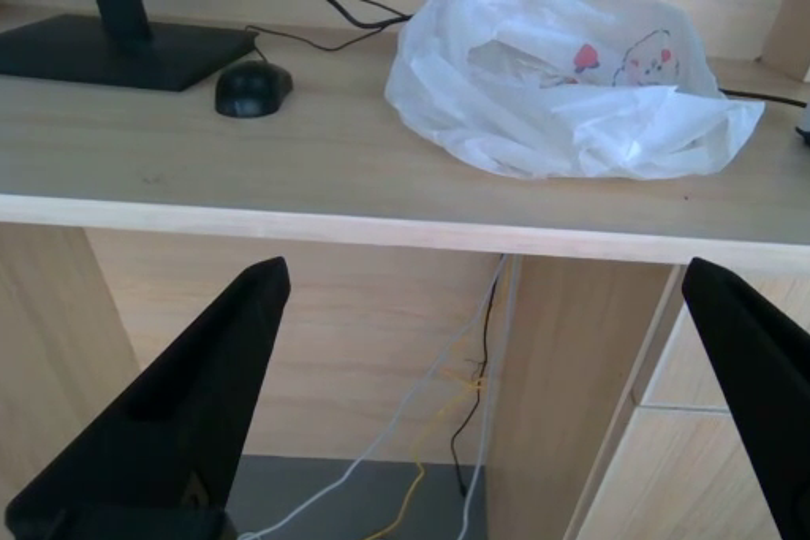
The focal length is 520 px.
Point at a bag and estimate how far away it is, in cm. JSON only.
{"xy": [556, 92], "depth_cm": 26.9}
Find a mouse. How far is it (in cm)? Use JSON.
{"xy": [253, 84], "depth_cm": 39.0}
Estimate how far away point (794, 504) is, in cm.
8.9
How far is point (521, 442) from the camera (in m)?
0.741
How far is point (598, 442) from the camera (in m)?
0.440
